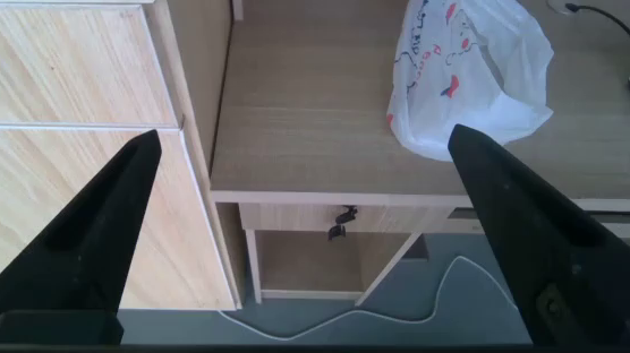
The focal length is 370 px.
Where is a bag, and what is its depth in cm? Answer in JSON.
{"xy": [474, 54], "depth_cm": 39.0}
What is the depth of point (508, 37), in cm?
56.0
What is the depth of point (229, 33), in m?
0.609
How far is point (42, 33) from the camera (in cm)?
26.8
